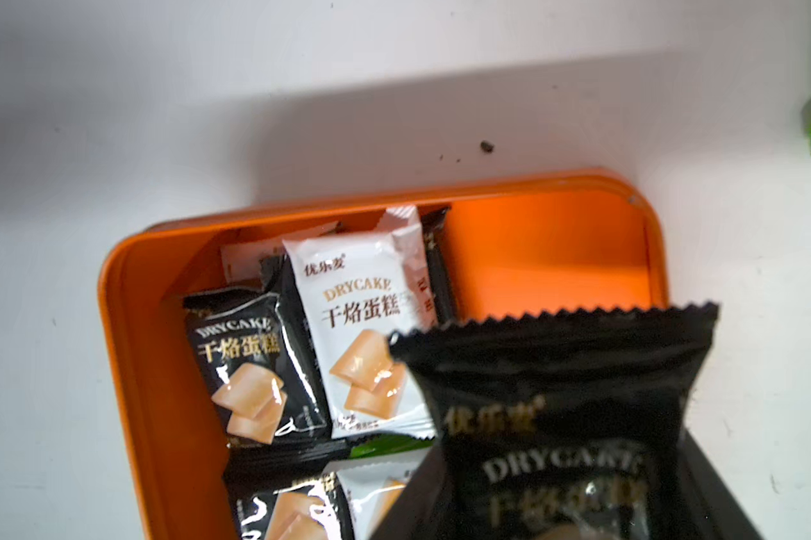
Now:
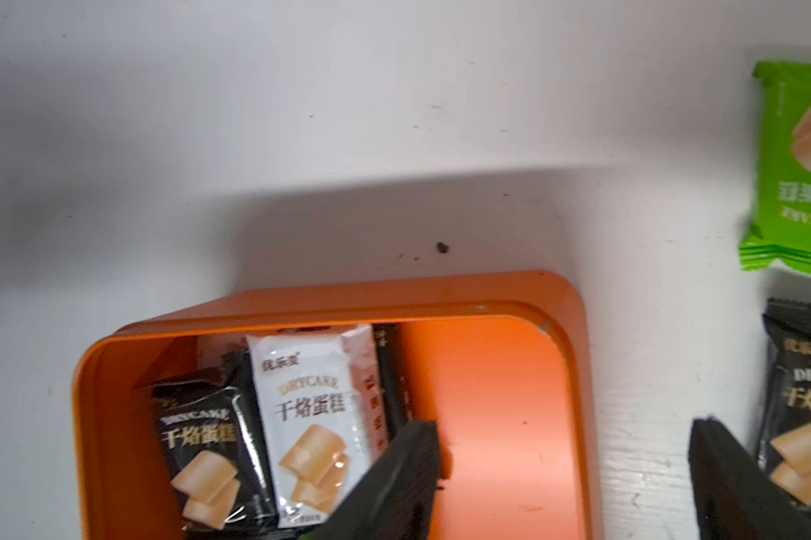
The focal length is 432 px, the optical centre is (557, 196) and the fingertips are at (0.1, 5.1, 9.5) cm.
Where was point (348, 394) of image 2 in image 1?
[403, 295]
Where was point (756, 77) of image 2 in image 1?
out of view
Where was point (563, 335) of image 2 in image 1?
[651, 210]
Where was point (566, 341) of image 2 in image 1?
[653, 216]
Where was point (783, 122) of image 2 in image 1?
out of view
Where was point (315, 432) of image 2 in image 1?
[368, 337]
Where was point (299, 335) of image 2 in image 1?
[343, 236]
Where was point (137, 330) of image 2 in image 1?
[166, 227]
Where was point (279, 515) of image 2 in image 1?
[332, 425]
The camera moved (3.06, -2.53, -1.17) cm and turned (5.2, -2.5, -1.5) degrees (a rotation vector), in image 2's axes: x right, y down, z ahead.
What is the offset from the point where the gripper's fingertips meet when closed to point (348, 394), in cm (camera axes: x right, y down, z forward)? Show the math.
Match in image 1: (403, 295)
Lens distortion: small
Without the rotation = (403, 295) rotated by (-5.2, 2.5, 1.5) degrees = (417, 332)
Shift in x = 417 - 348 = 69 px
Pixels from centre = 417 - 557 = -140 px
Depth = (focal length · move right - pixels from centre · move ahead) / shift = (432 · 3.06 - (-140) · (-1.17)) / 69 = (1321.92 - 163.8) / 69 = 1158.12 / 69 = 16.8 cm
Right of the camera ≈ -8.2 cm
Down from the camera ≈ 7.2 cm
From the fingertips = (right, down, depth) - fingertips = (-8.2, 7.2, 16.8) - (0.1, 5.1, 9.5) = (-8.3, 2.1, 7.3) cm
Is that point where the fingertips would close? no
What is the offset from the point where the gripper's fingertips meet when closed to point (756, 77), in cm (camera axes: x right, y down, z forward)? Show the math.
Match in image 1: out of view, so can't triangulate
Depth ≈ 17.9 cm
Right of the camera ≈ 8.2 cm
Down from the camera ≈ -4.6 cm
From the fingertips = (right, down, depth) - fingertips = (8.2, -4.6, 17.9) - (0.1, 5.1, 9.5) = (8.1, -9.7, 8.4) cm
Is that point where the fingertips would close? no
